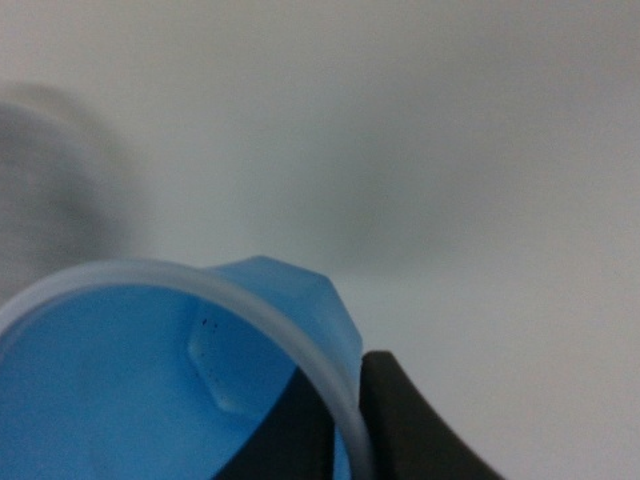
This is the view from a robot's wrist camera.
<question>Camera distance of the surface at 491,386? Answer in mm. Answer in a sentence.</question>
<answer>The surface at 491,386 appears at a camera distance of 195 mm.</answer>
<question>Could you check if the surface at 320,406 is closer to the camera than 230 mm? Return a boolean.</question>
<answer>True</answer>
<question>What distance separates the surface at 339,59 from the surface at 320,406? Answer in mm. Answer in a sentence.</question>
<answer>The segment joining the surface at 339,59 and the surface at 320,406 has a length of 136 mm.</answer>
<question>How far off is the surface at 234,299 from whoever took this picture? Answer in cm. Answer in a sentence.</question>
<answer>Looking through the camera, the surface at 234,299 is about 17.9 cm away.</answer>
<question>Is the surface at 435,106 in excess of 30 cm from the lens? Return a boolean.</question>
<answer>False</answer>
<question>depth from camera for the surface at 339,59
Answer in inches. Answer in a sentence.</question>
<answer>The z-distance from the camera to the surface at 339,59 is 7.9 in.</answer>
